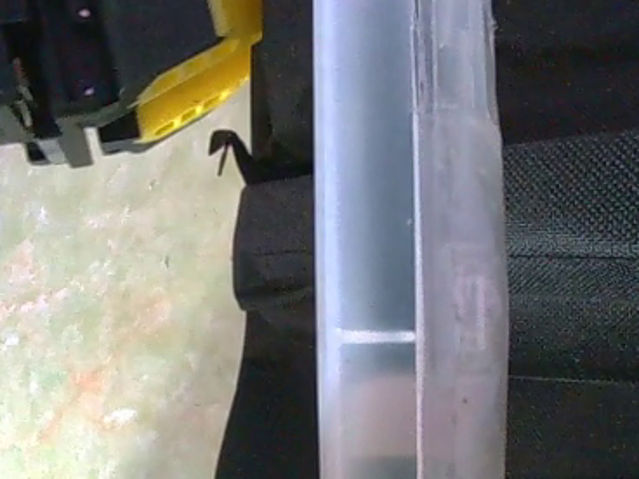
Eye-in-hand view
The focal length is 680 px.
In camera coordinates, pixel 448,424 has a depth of 6 cm.
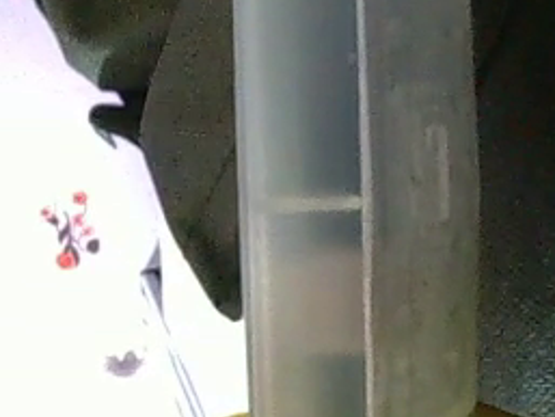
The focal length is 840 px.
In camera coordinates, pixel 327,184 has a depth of 6 cm.
